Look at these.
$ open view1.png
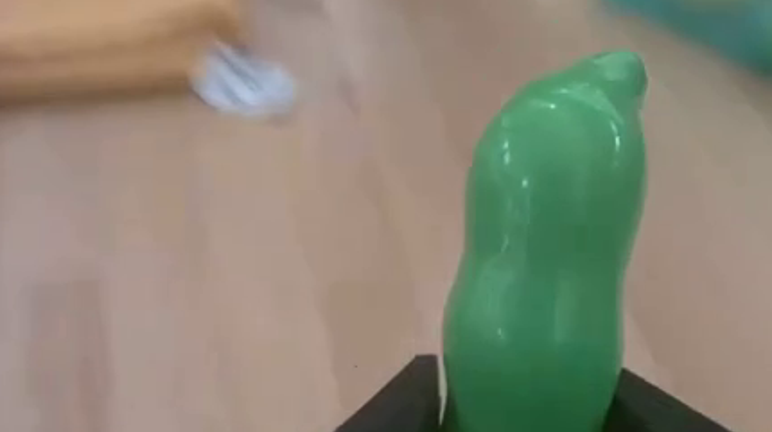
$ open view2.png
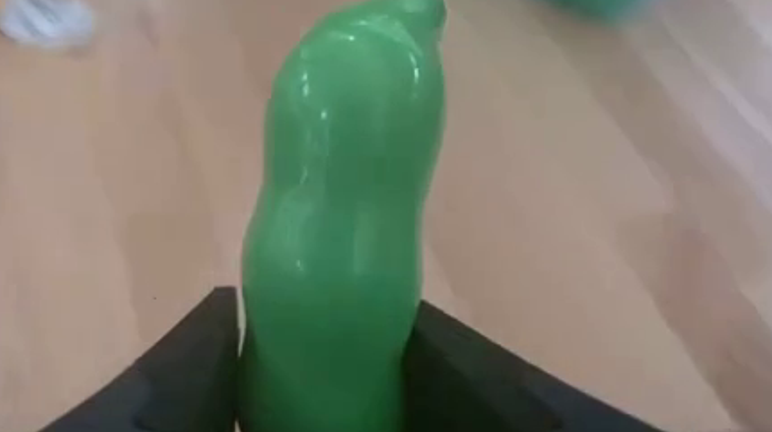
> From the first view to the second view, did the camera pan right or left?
right
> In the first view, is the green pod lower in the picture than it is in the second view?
yes
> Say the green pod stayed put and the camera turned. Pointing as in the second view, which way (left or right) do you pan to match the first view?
left
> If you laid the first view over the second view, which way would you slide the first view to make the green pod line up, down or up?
up
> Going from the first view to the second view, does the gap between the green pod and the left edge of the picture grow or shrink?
shrink
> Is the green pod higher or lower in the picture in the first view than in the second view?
lower
